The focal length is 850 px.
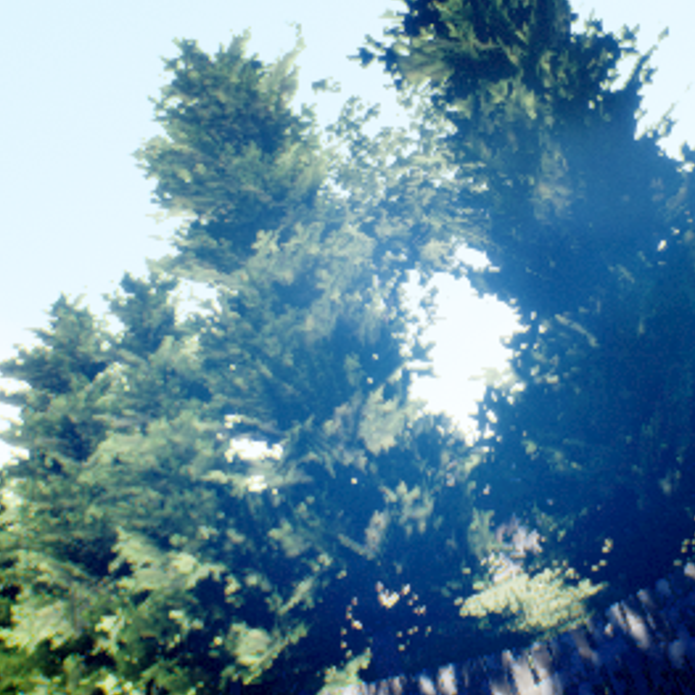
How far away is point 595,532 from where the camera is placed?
10.1m

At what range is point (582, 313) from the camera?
10342mm

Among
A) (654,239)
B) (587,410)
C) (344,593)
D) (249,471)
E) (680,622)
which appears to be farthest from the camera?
(249,471)

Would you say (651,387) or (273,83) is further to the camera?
(273,83)

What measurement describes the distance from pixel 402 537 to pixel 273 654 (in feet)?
8.44

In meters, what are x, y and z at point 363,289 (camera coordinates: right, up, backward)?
(0.38, 1.19, -16.31)

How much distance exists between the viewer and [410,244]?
3868 centimetres

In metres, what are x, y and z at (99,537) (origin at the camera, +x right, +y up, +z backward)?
(-6.12, -4.63, -24.35)

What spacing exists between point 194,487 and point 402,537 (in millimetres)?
7372

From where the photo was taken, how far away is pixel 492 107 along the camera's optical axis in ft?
35.7

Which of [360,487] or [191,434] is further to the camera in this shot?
[191,434]

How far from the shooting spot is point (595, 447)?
9.68 metres

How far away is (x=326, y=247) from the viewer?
16.4 meters

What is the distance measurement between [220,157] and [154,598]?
29.9 ft

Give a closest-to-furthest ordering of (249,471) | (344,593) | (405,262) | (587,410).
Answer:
(587,410)
(344,593)
(249,471)
(405,262)

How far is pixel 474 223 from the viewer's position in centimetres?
1133

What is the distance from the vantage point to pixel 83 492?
2358 cm

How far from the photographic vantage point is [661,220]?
35.8 feet

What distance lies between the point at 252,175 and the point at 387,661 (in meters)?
9.02

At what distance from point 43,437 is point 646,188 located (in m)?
19.1

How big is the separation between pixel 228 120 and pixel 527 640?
12169 millimetres

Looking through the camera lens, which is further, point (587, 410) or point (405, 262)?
point (405, 262)

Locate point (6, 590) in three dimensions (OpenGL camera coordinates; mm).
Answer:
(-11538, -8099, -34064)
